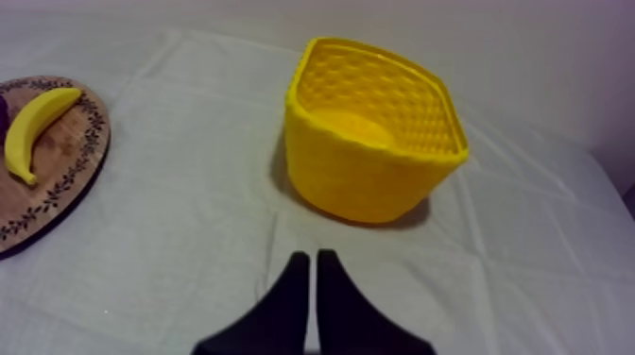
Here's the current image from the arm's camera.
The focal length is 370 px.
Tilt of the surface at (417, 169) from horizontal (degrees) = 86
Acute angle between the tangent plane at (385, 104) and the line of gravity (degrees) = 9
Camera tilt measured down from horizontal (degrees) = 42
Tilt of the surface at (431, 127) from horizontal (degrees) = 80
